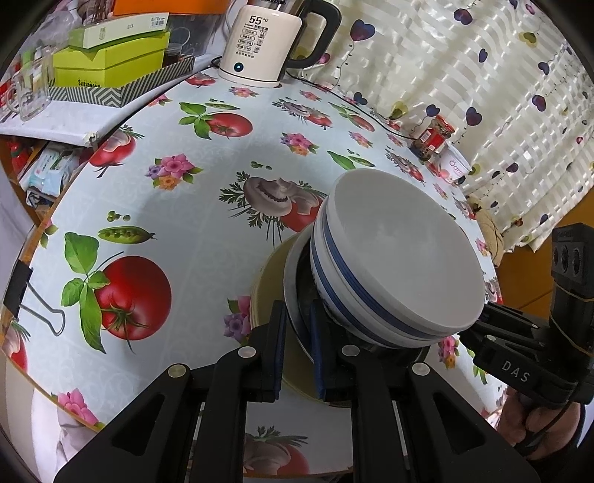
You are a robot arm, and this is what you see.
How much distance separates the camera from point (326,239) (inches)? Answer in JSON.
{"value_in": 4.1}

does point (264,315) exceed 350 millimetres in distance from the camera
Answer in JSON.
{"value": false}

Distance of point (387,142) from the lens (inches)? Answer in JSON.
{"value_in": 18.4}

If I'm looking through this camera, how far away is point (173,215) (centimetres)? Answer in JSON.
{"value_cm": 18.2}

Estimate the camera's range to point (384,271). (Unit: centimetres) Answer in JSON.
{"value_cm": 9.2}

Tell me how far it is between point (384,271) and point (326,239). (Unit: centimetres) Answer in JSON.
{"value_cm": 3.0}

